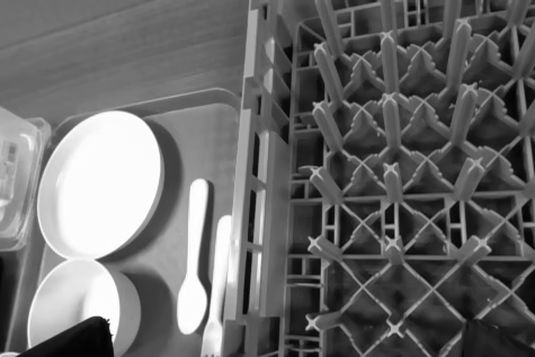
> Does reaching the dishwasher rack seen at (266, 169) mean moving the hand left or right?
left
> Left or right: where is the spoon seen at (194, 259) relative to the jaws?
left
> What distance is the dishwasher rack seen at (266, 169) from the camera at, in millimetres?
313 millimeters
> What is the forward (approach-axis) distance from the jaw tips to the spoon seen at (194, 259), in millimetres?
239 millimeters
